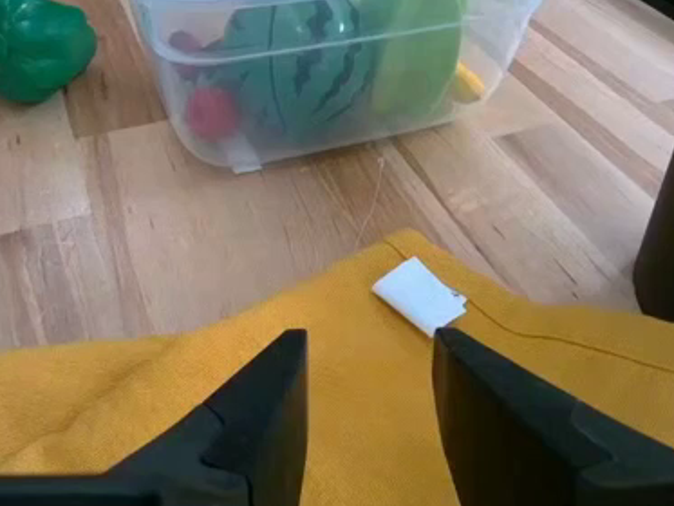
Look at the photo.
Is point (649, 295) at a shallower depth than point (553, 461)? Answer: No.
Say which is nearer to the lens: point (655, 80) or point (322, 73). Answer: Point (322, 73).
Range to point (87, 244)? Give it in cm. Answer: 21.4 cm.
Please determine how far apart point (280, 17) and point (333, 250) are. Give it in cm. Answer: 8.4 cm.
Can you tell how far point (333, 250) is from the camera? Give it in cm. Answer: 22.4 cm.
